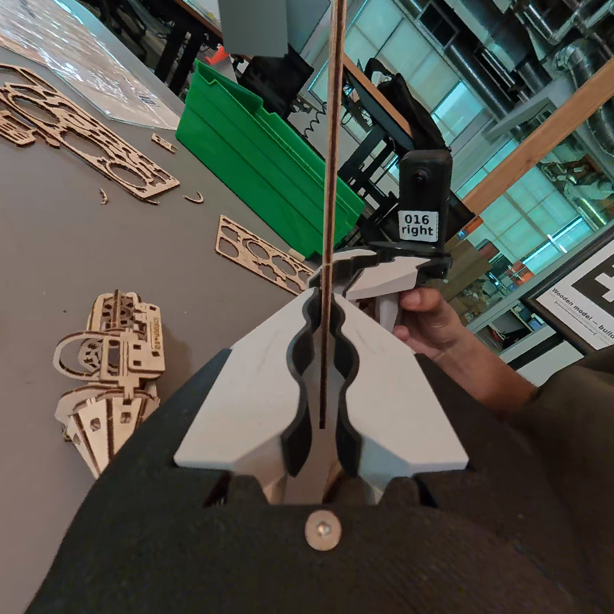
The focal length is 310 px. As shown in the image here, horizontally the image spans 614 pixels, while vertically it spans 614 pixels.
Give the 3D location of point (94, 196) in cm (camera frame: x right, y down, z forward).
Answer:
(-17.7, -9.1, 28.0)

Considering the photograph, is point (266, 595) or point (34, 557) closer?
point (266, 595)

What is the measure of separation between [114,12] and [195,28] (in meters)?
1.395

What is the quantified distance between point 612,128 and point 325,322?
4.419 metres

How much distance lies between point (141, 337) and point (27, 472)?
69 millimetres

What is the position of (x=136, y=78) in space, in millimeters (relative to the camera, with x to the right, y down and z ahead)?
(-272, -369, 544)

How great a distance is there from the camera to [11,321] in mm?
172

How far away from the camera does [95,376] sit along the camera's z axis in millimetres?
165

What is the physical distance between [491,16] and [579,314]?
16.959 ft

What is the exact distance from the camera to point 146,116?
0.467 metres

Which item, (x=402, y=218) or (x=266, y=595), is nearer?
(x=266, y=595)

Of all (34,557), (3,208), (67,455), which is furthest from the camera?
(3,208)

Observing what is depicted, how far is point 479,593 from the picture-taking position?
4.0 cm

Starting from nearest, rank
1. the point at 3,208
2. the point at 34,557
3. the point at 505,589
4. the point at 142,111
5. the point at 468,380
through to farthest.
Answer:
the point at 505,589
the point at 34,557
the point at 3,208
the point at 468,380
the point at 142,111

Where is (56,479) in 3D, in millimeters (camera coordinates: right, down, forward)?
(-108, 76, 138)

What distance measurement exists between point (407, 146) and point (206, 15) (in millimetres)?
2023

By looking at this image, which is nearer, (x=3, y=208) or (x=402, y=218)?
(x=3, y=208)

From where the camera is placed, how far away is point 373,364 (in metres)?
0.088

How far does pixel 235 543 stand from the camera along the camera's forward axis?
0.047 metres

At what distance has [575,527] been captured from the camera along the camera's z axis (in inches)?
6.38

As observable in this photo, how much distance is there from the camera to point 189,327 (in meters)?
0.246

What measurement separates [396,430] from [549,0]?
507.1 cm

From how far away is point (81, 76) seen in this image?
1.369ft
